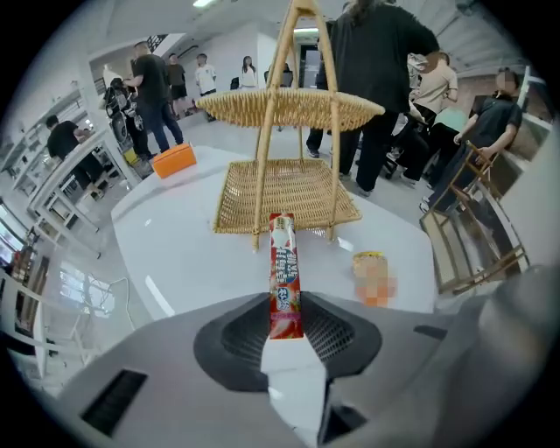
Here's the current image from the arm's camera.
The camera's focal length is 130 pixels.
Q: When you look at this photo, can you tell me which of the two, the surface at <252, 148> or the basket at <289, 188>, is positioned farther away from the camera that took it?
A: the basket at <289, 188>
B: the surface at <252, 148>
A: B
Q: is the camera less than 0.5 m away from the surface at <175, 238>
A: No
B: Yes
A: B
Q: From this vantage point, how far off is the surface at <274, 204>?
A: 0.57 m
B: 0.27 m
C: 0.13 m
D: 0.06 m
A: B
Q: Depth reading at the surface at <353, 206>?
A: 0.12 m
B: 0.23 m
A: B
